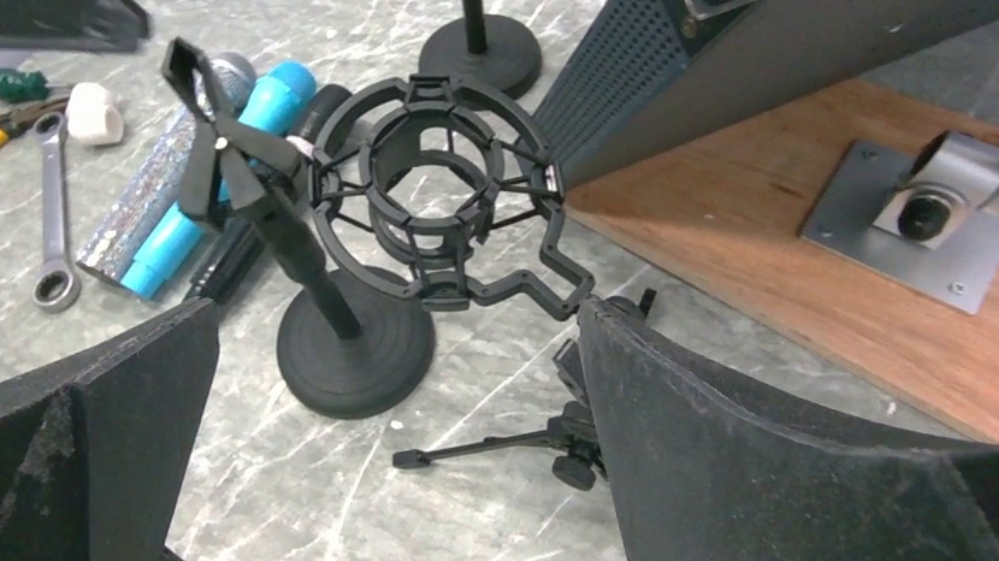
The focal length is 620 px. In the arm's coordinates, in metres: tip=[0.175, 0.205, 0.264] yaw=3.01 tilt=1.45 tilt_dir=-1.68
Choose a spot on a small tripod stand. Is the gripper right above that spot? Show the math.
Small tripod stand: at (567, 435)
Where the gripper would land: (490, 501)
Gap right in the picture ≈ 0.047 m
Gap up in the picture ≈ 0.020 m
Picture right, in the arm's axes = (cos(yaw), sin(yaw)) = (cos(3.01), sin(3.01)) = (-0.991, 0.131)
Picture up, in the arm's axes = (-sin(yaw), cos(yaw)) = (-0.131, -0.991)
Move = gap right × picture right + gap up × picture up = 0.047 × (-0.991, 0.131) + 0.020 × (-0.131, -0.991) = (-0.049, -0.014) m
New position = tip + move = (0.175, 0.205) + (-0.049, -0.014) = (0.126, 0.191) m
Distance to move = √((-0.049)² + (-0.014)²) = 0.051 m
Lined up (within 0.02 m)? 0.051 ≥ 0.02, so no
